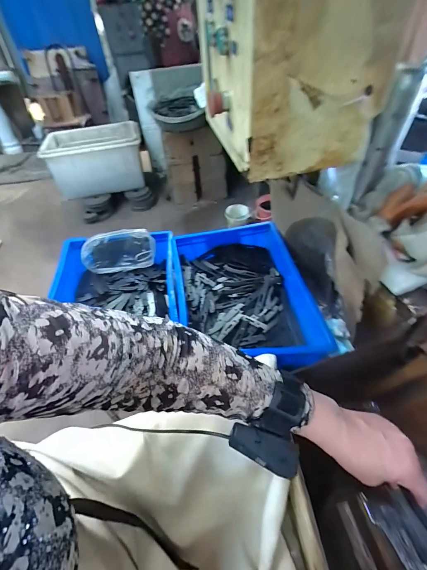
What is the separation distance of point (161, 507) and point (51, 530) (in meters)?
0.184

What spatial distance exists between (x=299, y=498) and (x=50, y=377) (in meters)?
0.318

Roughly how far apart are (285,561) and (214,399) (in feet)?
0.851

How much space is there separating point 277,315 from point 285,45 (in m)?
0.521

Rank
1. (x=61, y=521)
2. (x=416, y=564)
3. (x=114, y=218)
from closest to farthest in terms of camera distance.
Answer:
(x=61, y=521), (x=416, y=564), (x=114, y=218)

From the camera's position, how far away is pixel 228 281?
0.747 m

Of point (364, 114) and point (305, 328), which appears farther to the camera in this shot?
point (305, 328)

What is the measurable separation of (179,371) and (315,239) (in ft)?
1.608

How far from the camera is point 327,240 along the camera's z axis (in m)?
0.601

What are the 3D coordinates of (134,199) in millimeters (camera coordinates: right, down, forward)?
(-634, -687, 2181)

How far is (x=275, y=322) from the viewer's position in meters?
0.677

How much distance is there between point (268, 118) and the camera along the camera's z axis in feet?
1.200

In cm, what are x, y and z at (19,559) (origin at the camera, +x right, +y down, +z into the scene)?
(-11.0, 15.6, 15.5)

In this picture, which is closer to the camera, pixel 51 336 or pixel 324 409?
pixel 51 336

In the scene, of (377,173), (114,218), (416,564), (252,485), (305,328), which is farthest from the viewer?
(114,218)

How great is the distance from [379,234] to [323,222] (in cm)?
11.2

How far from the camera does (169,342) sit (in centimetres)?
26.1

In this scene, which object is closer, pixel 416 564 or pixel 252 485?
pixel 416 564

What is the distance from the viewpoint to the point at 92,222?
7.223ft

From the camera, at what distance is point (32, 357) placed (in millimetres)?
172

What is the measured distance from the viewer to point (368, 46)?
1.098 ft

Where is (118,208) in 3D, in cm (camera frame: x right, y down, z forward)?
(-76.4, -60.8, 218.1)

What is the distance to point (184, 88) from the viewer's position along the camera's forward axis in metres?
1.968
